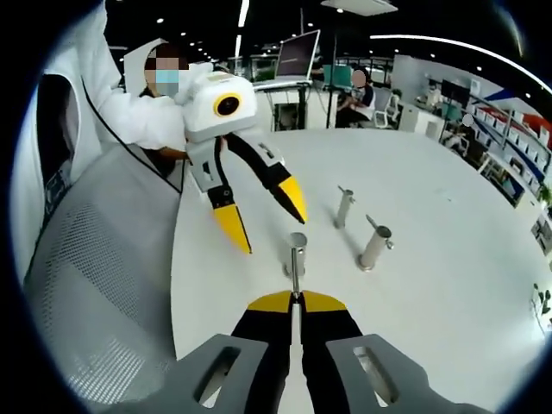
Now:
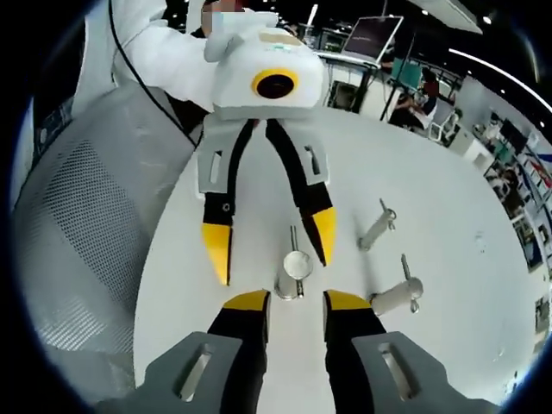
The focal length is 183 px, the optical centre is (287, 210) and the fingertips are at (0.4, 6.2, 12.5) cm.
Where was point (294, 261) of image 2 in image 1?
[292, 237]
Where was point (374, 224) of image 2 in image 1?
[340, 206]
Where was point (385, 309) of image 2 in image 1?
[374, 260]
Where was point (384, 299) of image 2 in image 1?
[369, 254]
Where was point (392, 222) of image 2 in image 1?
[352, 198]
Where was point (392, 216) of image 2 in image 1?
[351, 193]
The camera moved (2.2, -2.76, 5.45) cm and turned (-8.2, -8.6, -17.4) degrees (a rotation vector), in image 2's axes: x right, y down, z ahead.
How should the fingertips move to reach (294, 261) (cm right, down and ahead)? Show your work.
Same point in image 1: (292, 237)
Lens distortion: small
Corrected for the turn = (292, 237) rotated by (8.2, 8.6, 17.4) degrees = (315, 216)
Shift in y = 216 - 261 = -45 px
Pixels from centre = 216 - 210 = 6 px
Depth = (focal length * move down - pixels from centre * move ahead) / shift = (183 * (-2.76) - 6 * 5.45) / (-45) = (-505.08 - 32.7) / (-45) = -537.78 / (-45) = 12.0 cm
Right of the camera = (x - centre x) * depth / focal length = (294 - 287) * 12.0 / 183 = 0.5 cm
Down from the camera = (y - centre y) * depth / focal length = (261 - 210) * 12.0 / 183 = 3.3 cm
From the fingertips = (right, down, depth) - fingertips = (0.5, 3.3, 12.0) - (0.4, 6.2, 12.5) = (0.1, -2.9, -0.5) cm
Is that point where the fingertips would close? no
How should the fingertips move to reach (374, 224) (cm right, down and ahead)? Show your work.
Same point in image 1: (340, 206)
Lens distortion: small
Corrected for the turn = (340, 206) rotated by (8.2, 8.6, 17.4) degrees = (374, 200)
Shift in y = 200 - 224 = -24 px
Pixels from centre = 200 - 210 = -10 px
Depth = (focal length * move down - pixels from centre * move ahead) / shift = (183 * (-2.76) - (-10) * 5.45) / (-24) = (-505.08 - (-54.5)) / (-24) = -450.58 / (-24) = 18.8 cm
Right of the camera: about 9.8 cm
Down from the camera: about 1.6 cm
From the fingertips = (right, down, depth) - fingertips = (9.8, 1.6, 18.8) - (0.4, 6.2, 12.5) = (9.4, -4.6, 6.3) cm
Is that point where the fingertips would close? no
